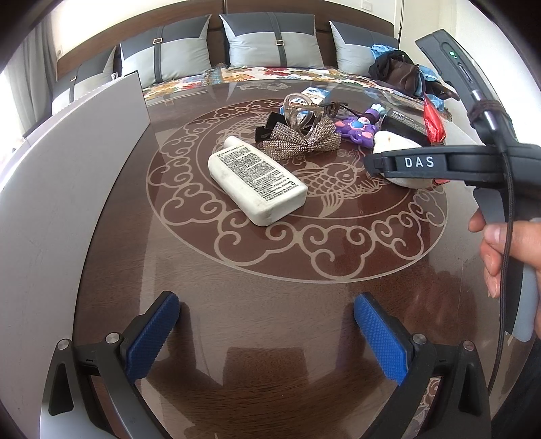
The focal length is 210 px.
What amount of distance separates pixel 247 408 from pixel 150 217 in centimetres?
15.3

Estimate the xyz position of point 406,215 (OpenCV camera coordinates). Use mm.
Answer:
(125, -17, 154)

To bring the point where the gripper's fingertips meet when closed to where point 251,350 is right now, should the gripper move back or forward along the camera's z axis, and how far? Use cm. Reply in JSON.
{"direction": "back", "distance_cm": 3.2}

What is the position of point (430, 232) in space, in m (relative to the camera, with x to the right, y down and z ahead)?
(0.147, -0.002, 0.143)

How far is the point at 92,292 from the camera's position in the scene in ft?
0.365

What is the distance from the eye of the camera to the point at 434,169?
89mm

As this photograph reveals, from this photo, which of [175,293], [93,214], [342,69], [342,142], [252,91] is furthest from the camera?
[342,69]

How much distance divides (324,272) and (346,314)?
3.1cm

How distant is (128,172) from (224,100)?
0.741ft

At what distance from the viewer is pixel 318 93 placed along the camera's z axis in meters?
0.277

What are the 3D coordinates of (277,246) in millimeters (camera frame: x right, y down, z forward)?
(8, 8, 137)

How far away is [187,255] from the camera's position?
0.433 feet

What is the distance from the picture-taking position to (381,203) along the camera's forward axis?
0.161 meters

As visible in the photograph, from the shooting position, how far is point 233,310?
0.366 feet

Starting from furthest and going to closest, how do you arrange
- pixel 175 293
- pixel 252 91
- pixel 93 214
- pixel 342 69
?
pixel 342 69 > pixel 252 91 > pixel 93 214 > pixel 175 293

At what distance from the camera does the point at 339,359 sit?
0.307 ft

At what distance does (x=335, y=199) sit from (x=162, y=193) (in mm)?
150

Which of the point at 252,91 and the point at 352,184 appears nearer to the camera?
the point at 352,184

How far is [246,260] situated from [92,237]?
14.4cm

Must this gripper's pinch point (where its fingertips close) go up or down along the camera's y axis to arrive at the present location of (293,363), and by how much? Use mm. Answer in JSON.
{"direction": "down", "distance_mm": 33}

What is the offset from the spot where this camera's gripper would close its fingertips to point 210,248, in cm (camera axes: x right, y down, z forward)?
(-3.6, -2.6, 0.5)

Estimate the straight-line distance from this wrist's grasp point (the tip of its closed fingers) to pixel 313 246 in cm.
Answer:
4.2

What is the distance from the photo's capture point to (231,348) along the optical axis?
0.099m

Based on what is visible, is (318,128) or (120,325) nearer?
(120,325)

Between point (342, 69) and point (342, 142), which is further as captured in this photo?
point (342, 69)

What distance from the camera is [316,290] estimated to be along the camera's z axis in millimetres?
118

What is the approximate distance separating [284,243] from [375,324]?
0.253ft
